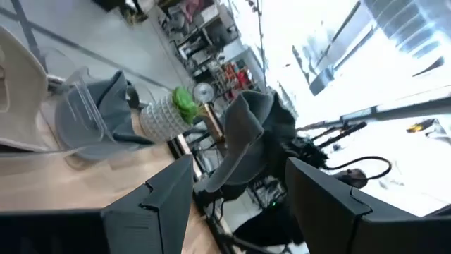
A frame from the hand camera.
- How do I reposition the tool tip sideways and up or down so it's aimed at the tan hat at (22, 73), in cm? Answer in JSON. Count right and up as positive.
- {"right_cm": -30.6, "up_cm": 1.9}
